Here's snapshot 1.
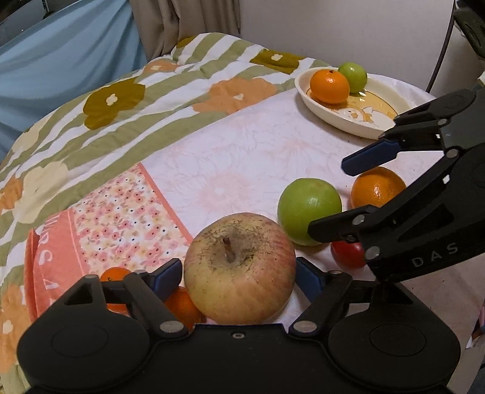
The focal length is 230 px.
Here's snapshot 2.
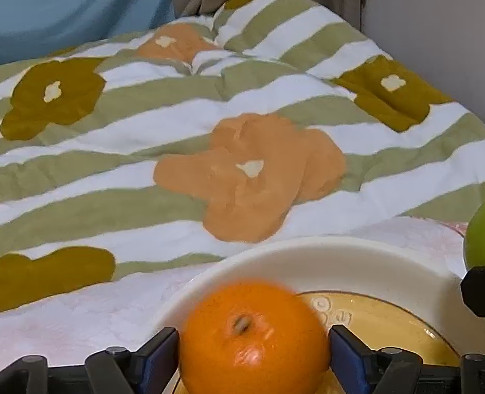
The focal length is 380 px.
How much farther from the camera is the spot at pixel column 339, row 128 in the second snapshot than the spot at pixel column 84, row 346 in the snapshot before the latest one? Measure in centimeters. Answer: 56.3 cm
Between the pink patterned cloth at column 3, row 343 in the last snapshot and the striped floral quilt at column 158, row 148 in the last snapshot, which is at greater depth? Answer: the striped floral quilt
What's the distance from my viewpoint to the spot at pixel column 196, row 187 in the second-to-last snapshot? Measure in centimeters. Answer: 22.8 cm
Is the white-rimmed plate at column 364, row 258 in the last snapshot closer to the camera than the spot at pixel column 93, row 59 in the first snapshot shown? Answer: yes
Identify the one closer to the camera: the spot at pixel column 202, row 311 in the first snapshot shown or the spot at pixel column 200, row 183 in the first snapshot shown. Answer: the spot at pixel column 202, row 311 in the first snapshot shown
